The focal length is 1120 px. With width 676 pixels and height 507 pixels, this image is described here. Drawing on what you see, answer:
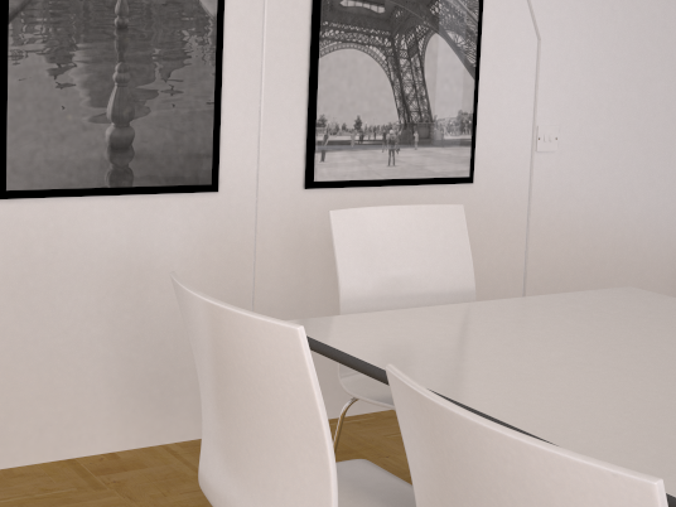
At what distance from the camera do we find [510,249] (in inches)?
183

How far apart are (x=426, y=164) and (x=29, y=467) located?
6.01 ft

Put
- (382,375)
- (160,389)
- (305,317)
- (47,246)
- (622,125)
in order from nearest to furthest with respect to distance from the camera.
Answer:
(382,375) → (47,246) → (160,389) → (305,317) → (622,125)

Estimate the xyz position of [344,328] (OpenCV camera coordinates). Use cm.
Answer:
(1, 17, 266)

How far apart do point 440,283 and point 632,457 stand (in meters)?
1.41

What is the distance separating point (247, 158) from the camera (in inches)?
153

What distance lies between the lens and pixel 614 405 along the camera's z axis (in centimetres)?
219

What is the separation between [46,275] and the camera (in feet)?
11.6

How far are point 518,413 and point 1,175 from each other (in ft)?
6.42

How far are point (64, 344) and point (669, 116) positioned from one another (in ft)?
9.50

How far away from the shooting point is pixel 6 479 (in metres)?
3.49

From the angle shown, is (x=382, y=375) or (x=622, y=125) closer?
(x=382, y=375)

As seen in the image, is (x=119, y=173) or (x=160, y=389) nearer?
(x=119, y=173)

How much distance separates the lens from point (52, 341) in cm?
360

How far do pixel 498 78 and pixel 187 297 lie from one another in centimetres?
269

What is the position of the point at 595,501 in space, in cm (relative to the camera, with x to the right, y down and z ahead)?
(28, 27, 129)

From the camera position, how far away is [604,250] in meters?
4.96

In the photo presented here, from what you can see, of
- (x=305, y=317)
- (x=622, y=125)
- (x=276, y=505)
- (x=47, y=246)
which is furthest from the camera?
(x=622, y=125)

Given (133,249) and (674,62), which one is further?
(674,62)

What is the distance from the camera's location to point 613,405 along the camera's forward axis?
7.18 ft

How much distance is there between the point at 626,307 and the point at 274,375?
146 centimetres

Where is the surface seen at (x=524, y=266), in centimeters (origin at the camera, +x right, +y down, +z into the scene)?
(76, 5, 472)

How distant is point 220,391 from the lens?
2.11 m
